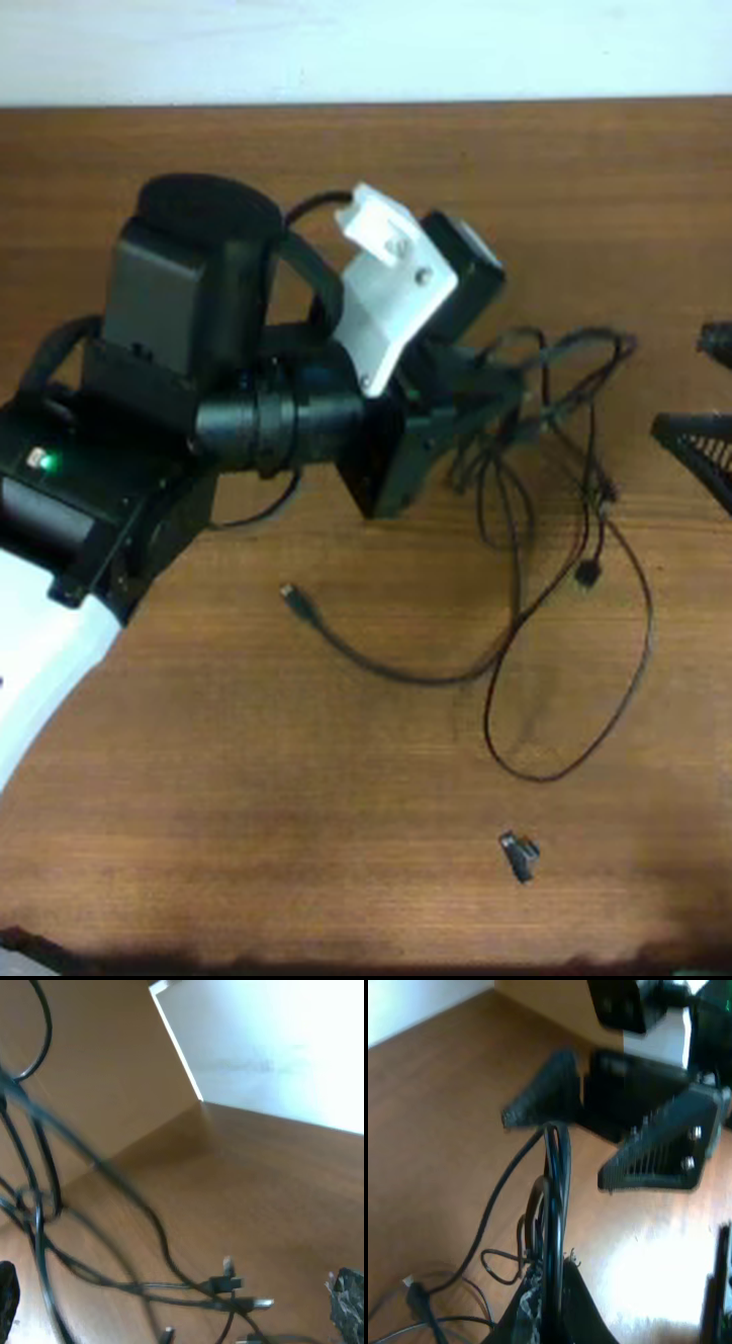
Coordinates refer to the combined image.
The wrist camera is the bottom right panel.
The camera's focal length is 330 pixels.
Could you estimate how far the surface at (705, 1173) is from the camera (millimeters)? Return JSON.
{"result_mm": 670}

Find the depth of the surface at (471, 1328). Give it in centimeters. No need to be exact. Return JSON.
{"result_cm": 39}

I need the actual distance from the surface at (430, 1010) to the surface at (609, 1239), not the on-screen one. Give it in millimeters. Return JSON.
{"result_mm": 616}

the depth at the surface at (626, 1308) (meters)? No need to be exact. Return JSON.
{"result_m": 0.45}

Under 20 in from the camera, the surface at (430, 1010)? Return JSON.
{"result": false}

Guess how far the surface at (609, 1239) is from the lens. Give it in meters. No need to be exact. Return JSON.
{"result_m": 0.51}

